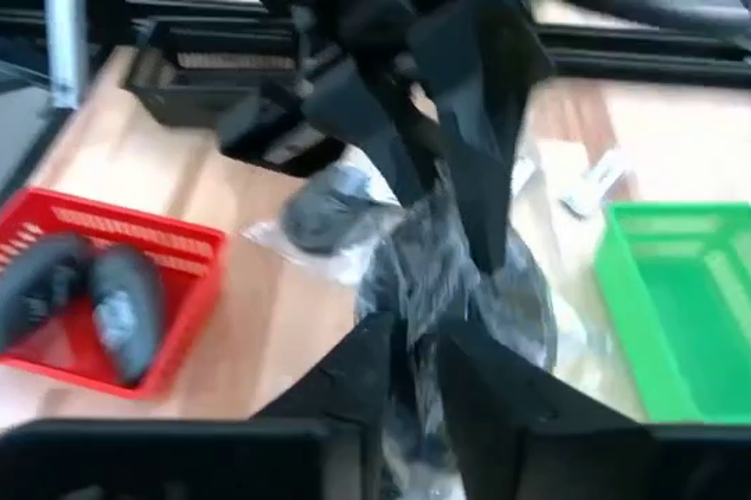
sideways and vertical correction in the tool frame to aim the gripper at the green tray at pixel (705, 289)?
right 24.8 centimetres and down 9.2 centimetres

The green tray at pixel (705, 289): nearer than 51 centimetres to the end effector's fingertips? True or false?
true

